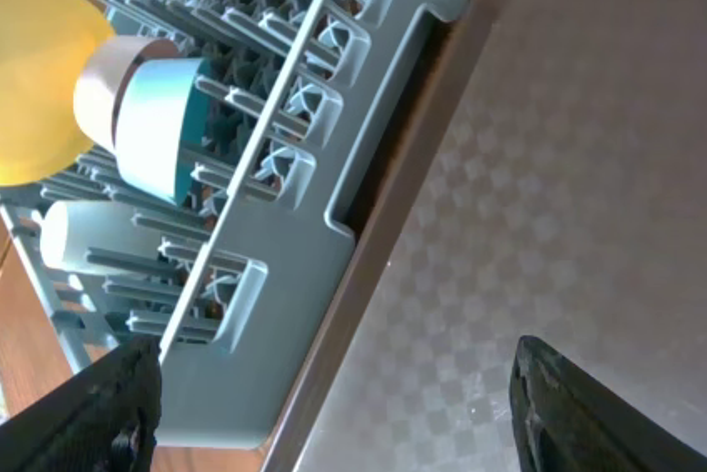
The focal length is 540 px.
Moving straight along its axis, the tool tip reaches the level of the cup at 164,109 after 294 millimeters.
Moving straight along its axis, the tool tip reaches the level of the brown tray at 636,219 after 144 millimeters.
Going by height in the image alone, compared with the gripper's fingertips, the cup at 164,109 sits higher.
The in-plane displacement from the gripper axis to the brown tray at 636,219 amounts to 138 millimeters right and 45 millimeters down.
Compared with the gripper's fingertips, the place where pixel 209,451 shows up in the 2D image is lower.
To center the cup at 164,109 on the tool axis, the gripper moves 117 millimeters left and 38 millimeters down.
